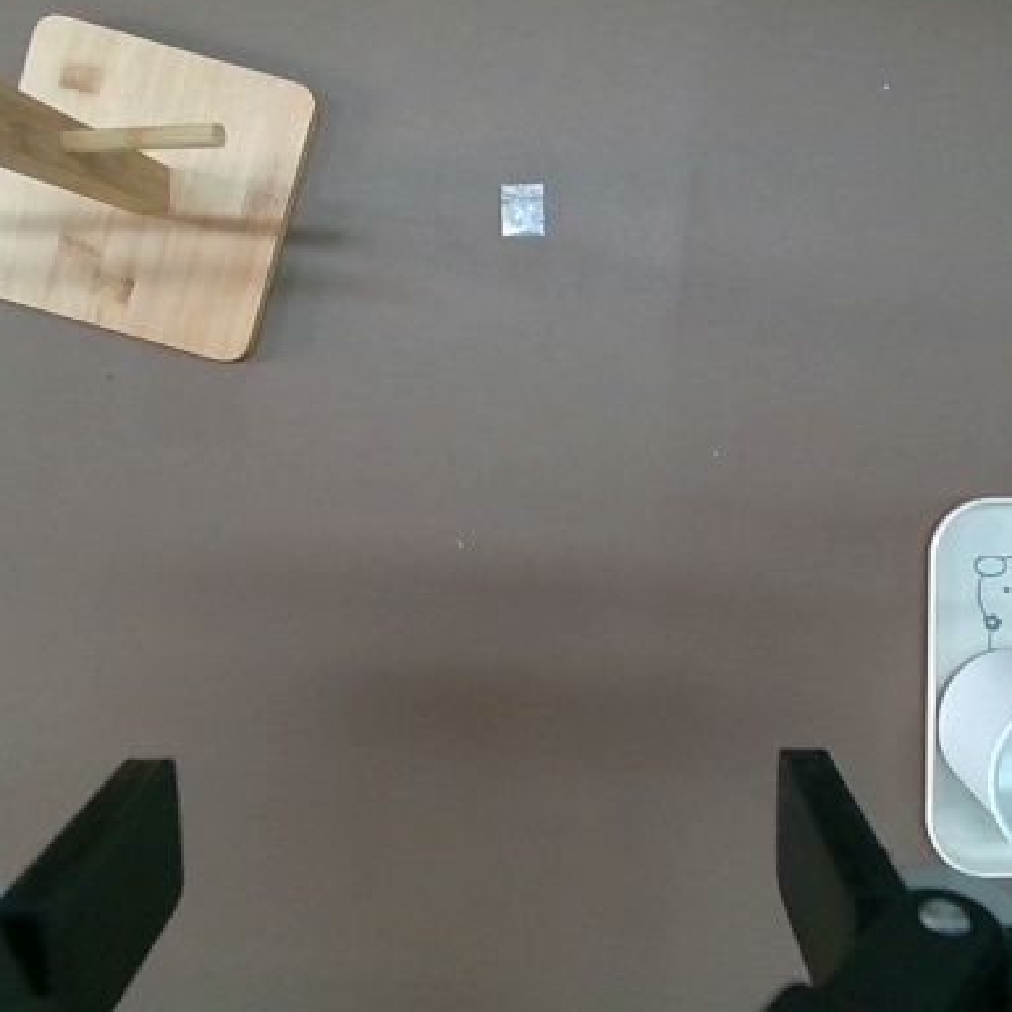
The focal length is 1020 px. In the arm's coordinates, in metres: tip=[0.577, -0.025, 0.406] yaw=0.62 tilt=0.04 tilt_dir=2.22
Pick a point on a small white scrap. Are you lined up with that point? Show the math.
Small white scrap: at (520, 197)
Where the gripper would land: (533, 468)
Gap right in the picture ≈ -0.004 m
Gap up in the picture ≈ 0.153 m
Picture right, in the arm's axes = (cos(yaw), sin(yaw)) = (cos(0.62), sin(0.62)) = (0.814, 0.581)
Picture up, in the arm's axes = (-sin(yaw), cos(yaw)) = (-0.581, 0.814)
Move = gap right × picture right + gap up × picture up = -0.004 × (0.814, 0.581) + 0.153 × (-0.581, 0.814) = (-0.092, 0.122) m
New position = tip + move = (0.577, -0.025) + (-0.092, 0.122) = (0.485, 0.097) m
Distance to move = √((-0.092)² + 0.122²) = 0.153 m
Lined up (within 0.02 m)? 0.153 ≥ 0.02, so no
